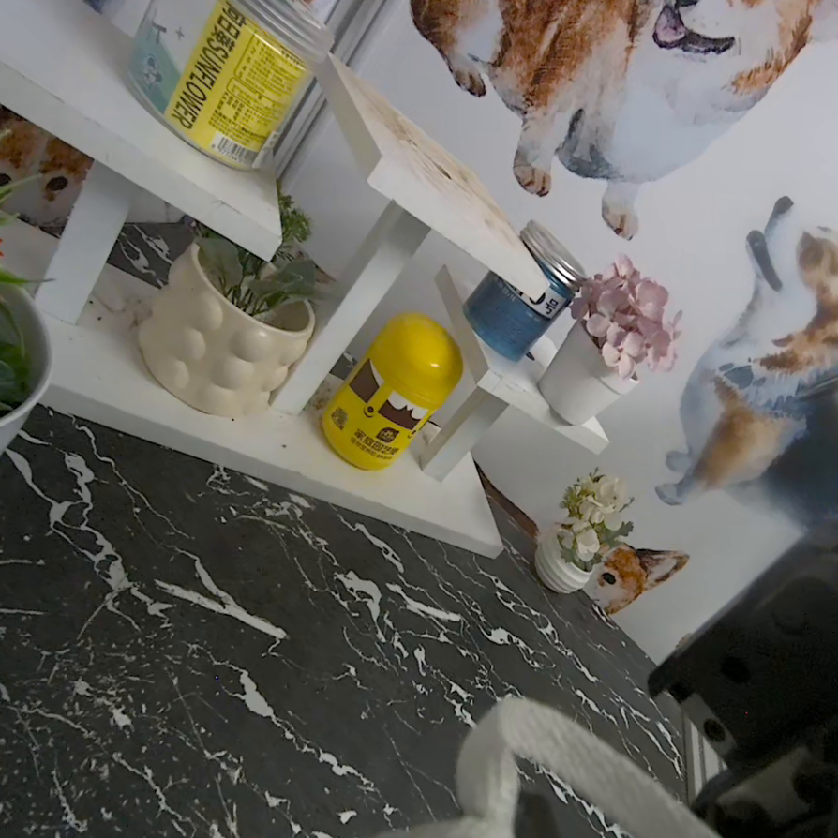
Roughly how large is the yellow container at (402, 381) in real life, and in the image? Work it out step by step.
True span ≈ 13.1 cm
Opposite edges: (344, 459), (442, 326)
Span in pixels = √((442 − 344)² + (459 − 326)²) = 165 px
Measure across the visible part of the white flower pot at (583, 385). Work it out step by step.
True span ≈ 5.6 cm
Opposite edges: (554, 356), (607, 406)
Span in pixels = √((607 − 554)² + (406 − 356)²) = 73 px
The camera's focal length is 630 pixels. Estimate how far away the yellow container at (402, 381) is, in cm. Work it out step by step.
Distance from the camera = focal length × true span / span in pixels = 630 × 13.1 / 165 = 50.0 cm
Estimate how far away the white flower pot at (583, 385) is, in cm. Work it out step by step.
Distance from the camera = focal length × true span / span in pixels = 630 × 5.6 / 73 = 48.3 cm
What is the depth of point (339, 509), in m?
0.51
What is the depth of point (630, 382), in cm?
48.4
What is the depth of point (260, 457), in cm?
46.3
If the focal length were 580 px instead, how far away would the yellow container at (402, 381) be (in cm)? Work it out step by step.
Distance from the camera = focal length × true span / span in pixels = 580 × 13.1 / 165 = 46.0 cm
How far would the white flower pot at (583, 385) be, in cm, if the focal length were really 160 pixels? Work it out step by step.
Distance from the camera = focal length × true span / span in pixels = 160 × 5.6 / 73 = 12.3 cm
